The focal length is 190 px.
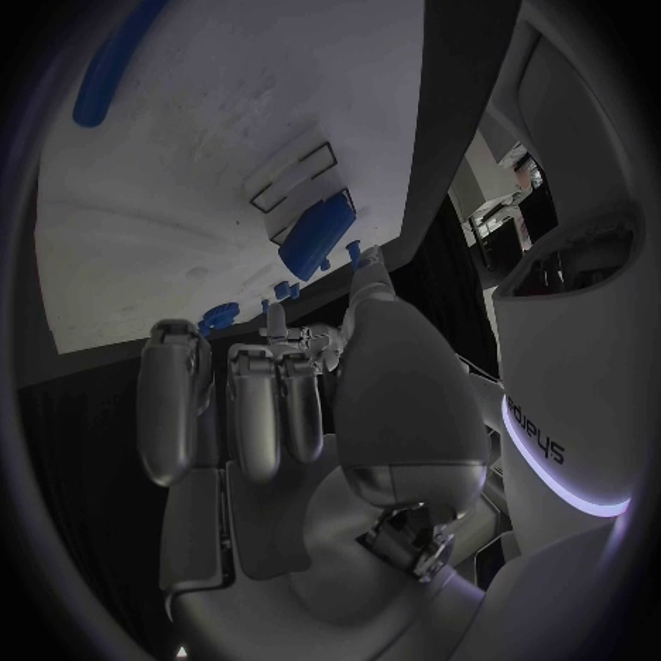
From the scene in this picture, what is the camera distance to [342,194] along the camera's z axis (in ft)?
0.40

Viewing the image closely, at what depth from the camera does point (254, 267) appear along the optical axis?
205 mm

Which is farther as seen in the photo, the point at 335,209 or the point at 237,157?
the point at 335,209

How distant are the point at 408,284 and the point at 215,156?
4.612ft

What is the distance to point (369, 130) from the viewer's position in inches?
3.78

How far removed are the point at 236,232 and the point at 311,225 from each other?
64mm

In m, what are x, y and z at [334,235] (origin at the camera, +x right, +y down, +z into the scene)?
(0.003, -0.056, 0.133)

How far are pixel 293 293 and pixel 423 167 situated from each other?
0.24 metres

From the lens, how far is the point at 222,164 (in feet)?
0.25

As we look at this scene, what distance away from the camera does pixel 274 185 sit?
0.322 ft

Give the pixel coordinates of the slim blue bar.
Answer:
[116,67]

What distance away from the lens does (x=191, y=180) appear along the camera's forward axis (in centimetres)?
7.4

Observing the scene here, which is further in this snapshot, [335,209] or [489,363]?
[489,363]

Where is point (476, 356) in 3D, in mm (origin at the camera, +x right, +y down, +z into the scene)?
(1117, 163, 1203)

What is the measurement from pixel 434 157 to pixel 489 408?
47.6 centimetres

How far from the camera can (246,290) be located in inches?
9.96

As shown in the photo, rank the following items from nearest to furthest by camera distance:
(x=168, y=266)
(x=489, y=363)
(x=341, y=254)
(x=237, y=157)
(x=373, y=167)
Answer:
1. (x=237, y=157)
2. (x=168, y=266)
3. (x=373, y=167)
4. (x=341, y=254)
5. (x=489, y=363)

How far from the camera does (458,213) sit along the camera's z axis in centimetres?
117.3
